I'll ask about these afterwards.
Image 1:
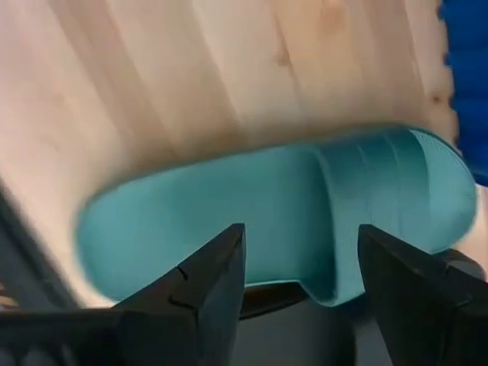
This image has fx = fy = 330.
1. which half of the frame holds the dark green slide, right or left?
Right.
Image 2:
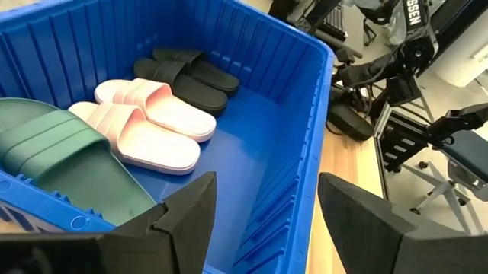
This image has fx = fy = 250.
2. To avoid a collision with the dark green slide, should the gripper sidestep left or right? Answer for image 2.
Right.
